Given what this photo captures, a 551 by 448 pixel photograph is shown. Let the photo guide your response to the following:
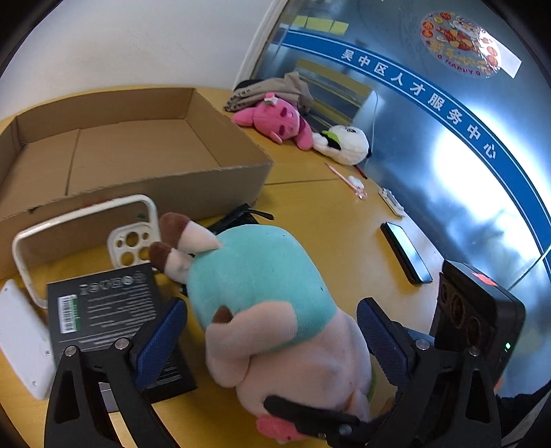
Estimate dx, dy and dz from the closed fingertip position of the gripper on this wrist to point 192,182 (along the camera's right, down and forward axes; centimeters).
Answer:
(-7.6, -8.8, 5.7)

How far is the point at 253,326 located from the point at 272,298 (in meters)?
0.018

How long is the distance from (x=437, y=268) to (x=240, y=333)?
616mm

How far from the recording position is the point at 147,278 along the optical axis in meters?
0.136

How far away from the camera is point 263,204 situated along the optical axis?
0.328 m

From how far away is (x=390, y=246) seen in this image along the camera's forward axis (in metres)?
0.411

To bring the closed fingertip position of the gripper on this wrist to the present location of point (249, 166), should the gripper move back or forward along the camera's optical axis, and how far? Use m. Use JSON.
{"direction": "forward", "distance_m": 0.093}

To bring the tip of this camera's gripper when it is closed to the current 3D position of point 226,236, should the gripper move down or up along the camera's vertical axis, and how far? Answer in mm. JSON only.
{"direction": "up", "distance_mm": 35}

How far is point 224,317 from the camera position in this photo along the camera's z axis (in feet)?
0.337

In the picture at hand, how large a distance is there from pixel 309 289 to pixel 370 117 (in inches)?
30.75

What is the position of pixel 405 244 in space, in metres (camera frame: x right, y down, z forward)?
(0.295, 0.016, 0.404)

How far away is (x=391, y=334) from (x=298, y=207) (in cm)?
30.2

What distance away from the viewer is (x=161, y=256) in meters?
0.137

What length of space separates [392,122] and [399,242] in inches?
18.85

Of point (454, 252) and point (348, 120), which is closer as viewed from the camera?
point (454, 252)

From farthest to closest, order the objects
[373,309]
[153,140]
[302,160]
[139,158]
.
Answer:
1. [302,160]
2. [153,140]
3. [139,158]
4. [373,309]

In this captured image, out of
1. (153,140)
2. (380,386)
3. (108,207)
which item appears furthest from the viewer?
(153,140)

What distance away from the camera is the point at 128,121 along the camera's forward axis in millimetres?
336

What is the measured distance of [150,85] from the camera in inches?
23.89

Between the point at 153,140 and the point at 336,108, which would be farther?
the point at 336,108

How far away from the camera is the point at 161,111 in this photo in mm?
374

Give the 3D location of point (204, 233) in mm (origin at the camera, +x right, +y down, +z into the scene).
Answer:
(-40, -3, 121)

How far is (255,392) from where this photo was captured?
9.9cm

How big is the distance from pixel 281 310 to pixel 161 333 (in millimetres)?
59

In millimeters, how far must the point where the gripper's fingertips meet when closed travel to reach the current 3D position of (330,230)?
250

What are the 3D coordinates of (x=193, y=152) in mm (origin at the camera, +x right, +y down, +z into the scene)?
(-143, -154, 343)

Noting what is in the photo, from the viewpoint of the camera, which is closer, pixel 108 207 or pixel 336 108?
pixel 108 207
